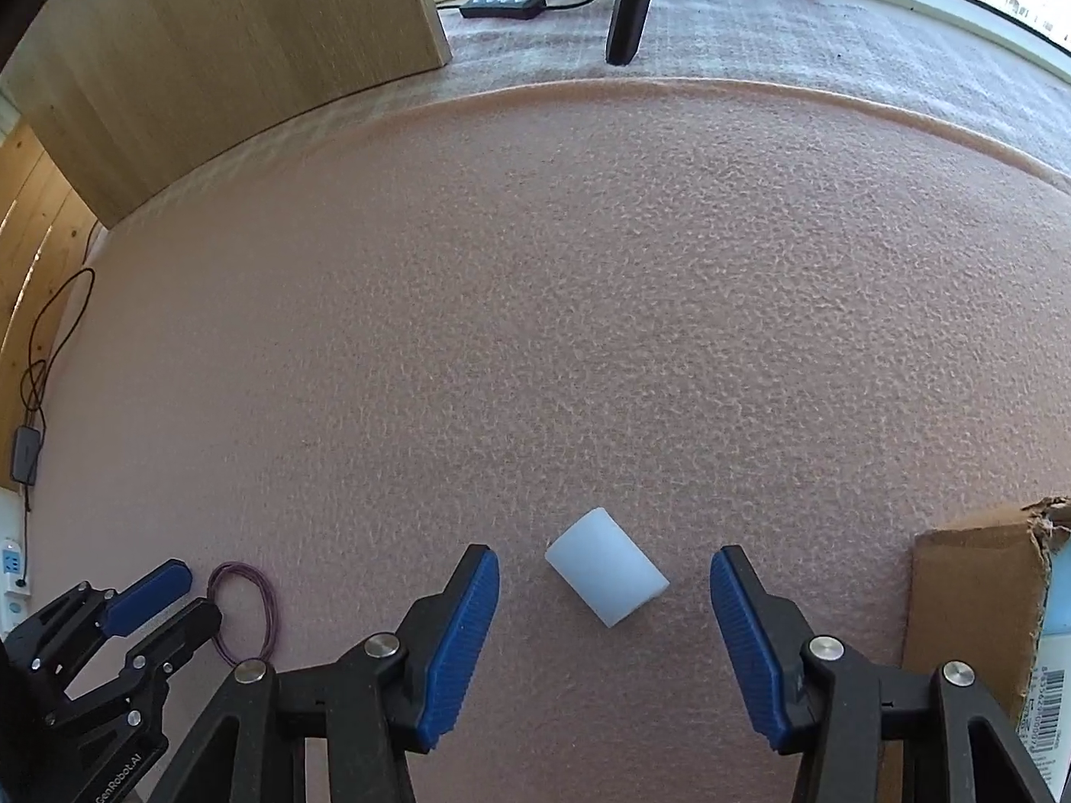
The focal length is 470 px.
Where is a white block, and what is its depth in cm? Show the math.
Pixel: (593, 556)
Edge pixels: (569, 528), (639, 606)
Apparent span = sqrt((639 - 569)**2 + (606 - 528)**2) = 105 px
True span ~ 2.9 cm
Depth = focal length * true span / apparent span = 470 * 2.9 / 105 = 13.0 cm
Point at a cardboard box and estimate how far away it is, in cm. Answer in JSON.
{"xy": [979, 588], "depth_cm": 7.8}
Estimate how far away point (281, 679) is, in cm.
6.5
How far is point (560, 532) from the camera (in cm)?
13.8
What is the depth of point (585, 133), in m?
0.175
